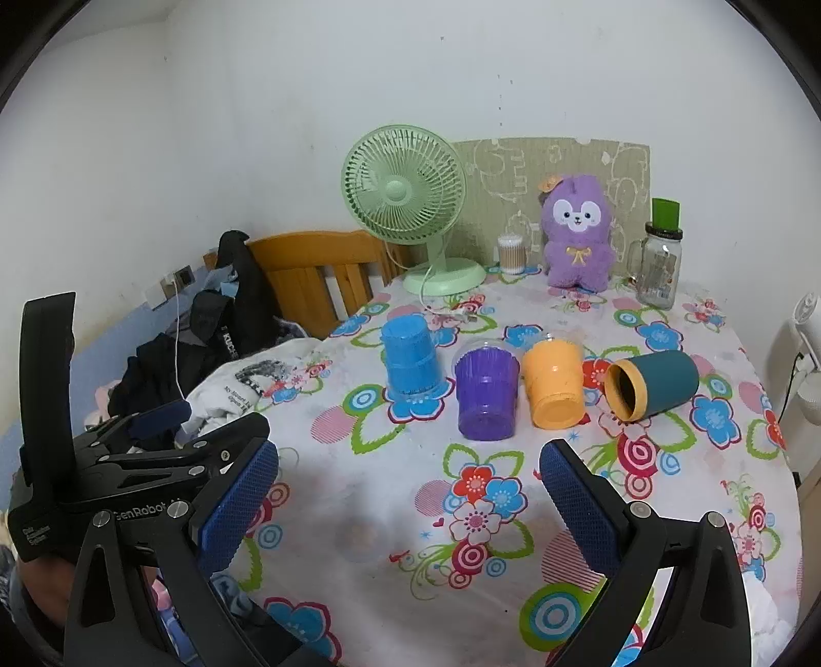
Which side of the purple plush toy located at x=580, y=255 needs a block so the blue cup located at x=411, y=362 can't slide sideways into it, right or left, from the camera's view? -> left
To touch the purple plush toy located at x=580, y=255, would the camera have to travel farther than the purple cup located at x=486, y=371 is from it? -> yes
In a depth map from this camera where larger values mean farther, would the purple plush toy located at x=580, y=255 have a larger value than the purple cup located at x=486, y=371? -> yes
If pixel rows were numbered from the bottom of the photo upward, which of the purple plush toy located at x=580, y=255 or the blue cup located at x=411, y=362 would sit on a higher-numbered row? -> the purple plush toy
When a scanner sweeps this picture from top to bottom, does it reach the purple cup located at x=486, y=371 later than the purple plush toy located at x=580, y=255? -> yes
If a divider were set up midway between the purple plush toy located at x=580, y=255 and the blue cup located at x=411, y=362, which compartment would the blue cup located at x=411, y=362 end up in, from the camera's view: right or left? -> left
